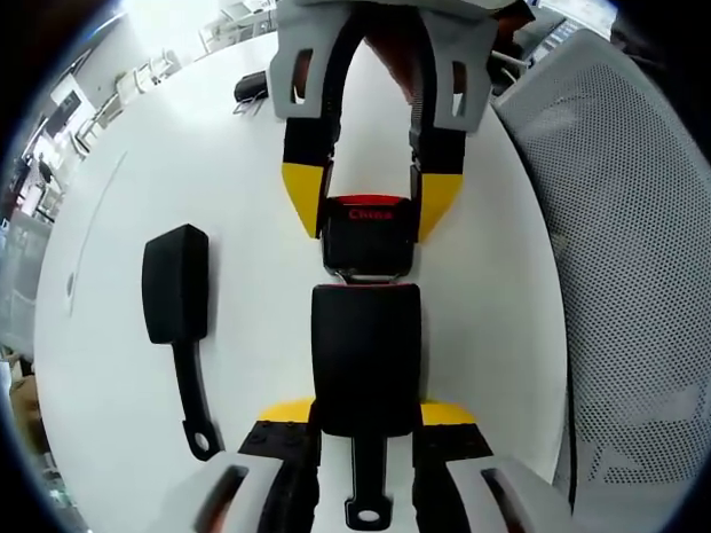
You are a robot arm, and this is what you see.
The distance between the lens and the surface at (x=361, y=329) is 100 mm.
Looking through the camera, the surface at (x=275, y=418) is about 75 mm away.
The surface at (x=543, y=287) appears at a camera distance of 131 mm.
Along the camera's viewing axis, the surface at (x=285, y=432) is 67 mm out.
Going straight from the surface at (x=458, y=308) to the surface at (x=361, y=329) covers 64 mm.
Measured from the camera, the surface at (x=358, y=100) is 197 mm away.
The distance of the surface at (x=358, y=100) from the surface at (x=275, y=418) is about 253 mm.
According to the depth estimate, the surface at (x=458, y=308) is 130 mm from the camera.
